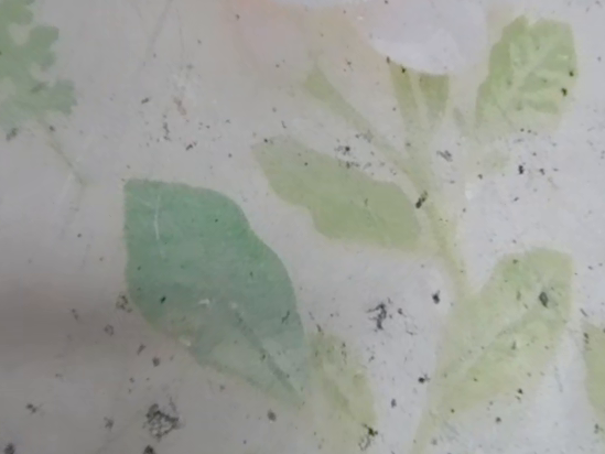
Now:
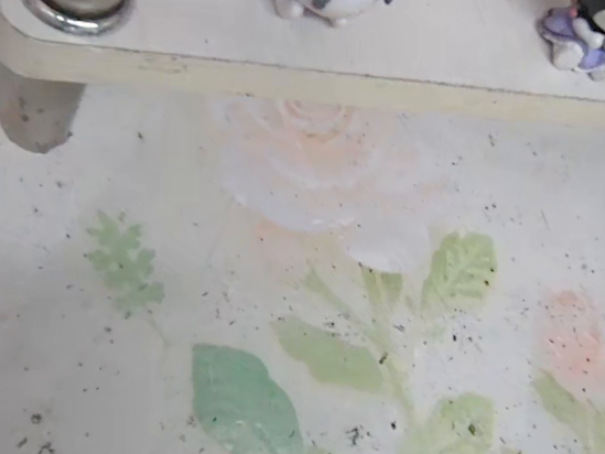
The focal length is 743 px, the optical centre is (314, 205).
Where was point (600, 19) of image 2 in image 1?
out of view
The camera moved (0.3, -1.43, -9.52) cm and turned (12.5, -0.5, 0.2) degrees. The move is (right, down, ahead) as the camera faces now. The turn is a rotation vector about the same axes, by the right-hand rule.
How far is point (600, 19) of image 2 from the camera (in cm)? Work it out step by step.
In image 1: out of view, so can't triangulate
Estimated depth ≈ 27.6 cm
